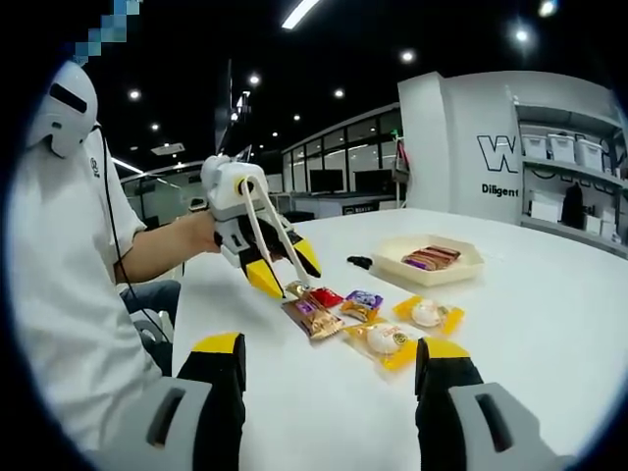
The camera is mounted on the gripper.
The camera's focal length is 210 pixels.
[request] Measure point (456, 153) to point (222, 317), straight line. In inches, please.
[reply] approx 113.8 in
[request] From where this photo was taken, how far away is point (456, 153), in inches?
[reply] I'd estimate 82.0 in.
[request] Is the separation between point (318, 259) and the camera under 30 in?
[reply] yes
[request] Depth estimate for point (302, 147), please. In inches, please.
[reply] Close to 206.4 in.
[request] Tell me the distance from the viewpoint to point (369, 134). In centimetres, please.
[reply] Close to 366.4 cm.
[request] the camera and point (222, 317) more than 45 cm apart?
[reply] no
